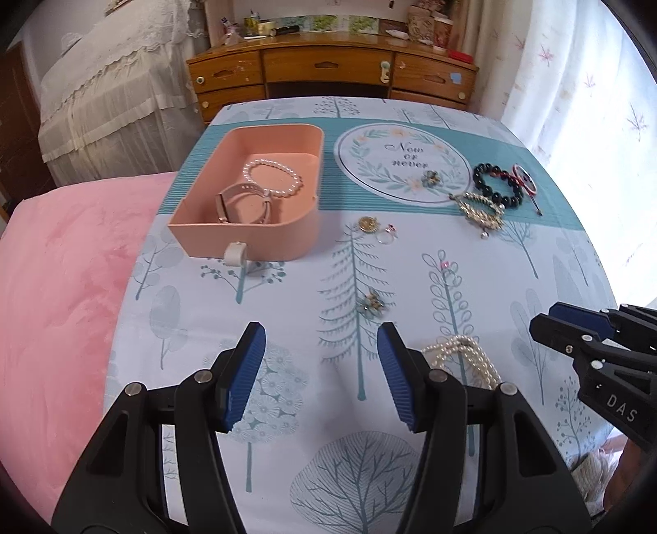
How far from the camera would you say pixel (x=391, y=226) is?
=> 24.7 centimeters
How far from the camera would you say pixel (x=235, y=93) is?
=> 86.2 centimeters
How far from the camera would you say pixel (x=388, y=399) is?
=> 16.4 centimeters
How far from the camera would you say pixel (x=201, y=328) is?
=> 19.5 centimeters
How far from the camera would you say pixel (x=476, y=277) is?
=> 21.9 centimeters
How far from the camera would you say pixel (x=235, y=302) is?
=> 21.0 centimeters
